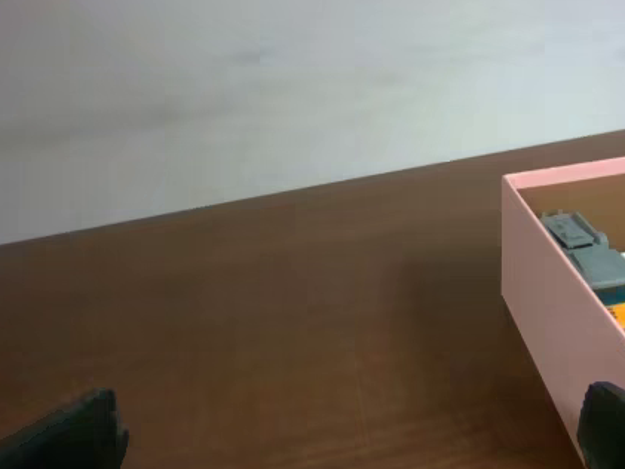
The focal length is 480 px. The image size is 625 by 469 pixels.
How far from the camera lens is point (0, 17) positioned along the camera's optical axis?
0.545 meters

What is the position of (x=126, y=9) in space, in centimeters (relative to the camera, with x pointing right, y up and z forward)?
(-19.9, 24.3, 54.0)

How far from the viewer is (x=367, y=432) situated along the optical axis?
291 mm

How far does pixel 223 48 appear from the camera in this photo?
0.556 meters

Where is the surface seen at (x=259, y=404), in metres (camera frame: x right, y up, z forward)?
(-0.036, -0.116, 0.330)

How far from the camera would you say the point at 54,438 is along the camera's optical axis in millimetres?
78

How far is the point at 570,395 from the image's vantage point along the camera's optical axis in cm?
24.4

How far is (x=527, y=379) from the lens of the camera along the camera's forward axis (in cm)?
29.7

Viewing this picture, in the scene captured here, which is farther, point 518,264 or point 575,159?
point 575,159

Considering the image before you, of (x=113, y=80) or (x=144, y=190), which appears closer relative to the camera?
(x=113, y=80)

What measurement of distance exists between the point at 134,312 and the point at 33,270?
0.639 feet

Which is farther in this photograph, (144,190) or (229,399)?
(144,190)

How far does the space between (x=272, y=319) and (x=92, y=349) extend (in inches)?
6.09

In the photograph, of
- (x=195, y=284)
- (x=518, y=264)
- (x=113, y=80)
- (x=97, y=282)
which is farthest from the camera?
(x=113, y=80)

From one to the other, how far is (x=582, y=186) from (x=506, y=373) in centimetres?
13.9

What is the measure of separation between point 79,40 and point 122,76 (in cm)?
5.4

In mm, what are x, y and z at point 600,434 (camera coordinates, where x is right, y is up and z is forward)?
(53, -37, 84)

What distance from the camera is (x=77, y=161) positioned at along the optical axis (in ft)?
2.020

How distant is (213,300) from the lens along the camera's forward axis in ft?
1.476

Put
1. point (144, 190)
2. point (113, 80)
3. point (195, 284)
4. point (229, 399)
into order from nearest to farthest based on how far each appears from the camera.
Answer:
point (229, 399) → point (195, 284) → point (113, 80) → point (144, 190)

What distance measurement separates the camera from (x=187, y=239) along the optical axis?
0.570 metres

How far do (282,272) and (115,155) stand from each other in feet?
0.948

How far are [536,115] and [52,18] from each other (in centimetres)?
57.1
